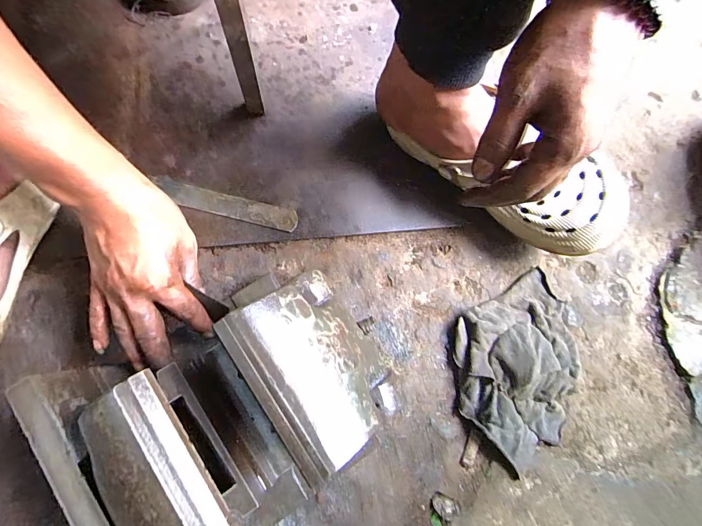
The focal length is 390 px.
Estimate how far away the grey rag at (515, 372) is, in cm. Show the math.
Edge pixels: (522, 275), (520, 475)
Actual span: about 19.7 cm
Span in the image = sqrt((522 - 520)^2 + (475 - 275)^2) = 200 px
Depth = focal length * actual span / span in the image = 390 * 19.7 / 200 = 38.4 cm
